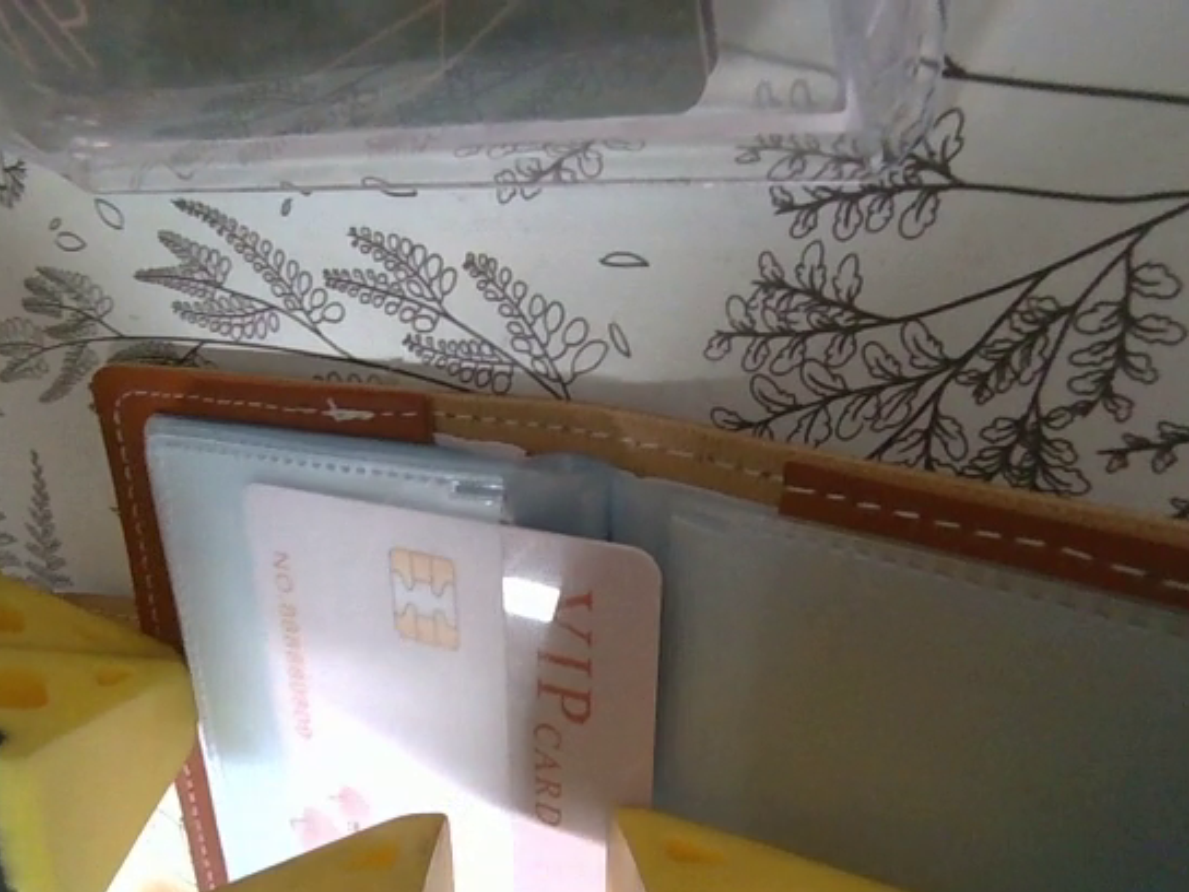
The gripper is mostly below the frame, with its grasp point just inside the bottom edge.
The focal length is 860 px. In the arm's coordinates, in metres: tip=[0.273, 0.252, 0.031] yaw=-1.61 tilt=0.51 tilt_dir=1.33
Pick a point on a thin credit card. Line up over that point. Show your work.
Thin credit card: at (466, 665)
Where the gripper would land: (548, 826)
Offset right in the picture: about -0.010 m
Offset up in the picture: about 0.018 m
Picture right, in the arm's axes = (cos(yaw), sin(yaw)) = (cos(-1.61), sin(-1.61)) = (-0.039, -0.999)
Picture up, in the arm's axes = (-sin(yaw), cos(yaw)) = (0.999, -0.039)
Move = offset right * picture right + offset up * picture up = -0.010 * (-0.039, -0.999) + 0.018 * (0.999, -0.039) = (0.018, 0.009) m
Goal = tip + move = (0.273, 0.252) + (0.018, 0.009) = (0.291, 0.261) m
Length of the move = sqrt(0.018^2 + 0.009^2) = 0.02012 m
Lined up already (within 0.02 m)? 0.02012 >= 0.02, so no
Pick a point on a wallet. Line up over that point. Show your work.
Wallet: at (938, 683)
Where the gripper would land: (548, 826)
Offset right in the picture: about 0.037 m
Offset up in the picture: about 0.024 m
Picture right, in the arm's axes = (cos(yaw), sin(yaw)) = (cos(-1.61), sin(-1.61)) = (-0.039, -0.999)
Picture up, in the arm's axes = (-sin(yaw), cos(yaw)) = (0.999, -0.039)
Move = offset right * picture right + offset up * picture up = 0.037 * (-0.039, -0.999) + 0.024 * (0.999, -0.039) = (0.023, -0.038) m
Goal = tip + move = (0.273, 0.252) + (0.023, -0.038) = (0.296, 0.214) m
Length of the move = sqrt(0.023^2 + (-0.038)^2) = 0.044 m
Lined up already (within 0.02 m)? 0.044 >= 0.02, so no
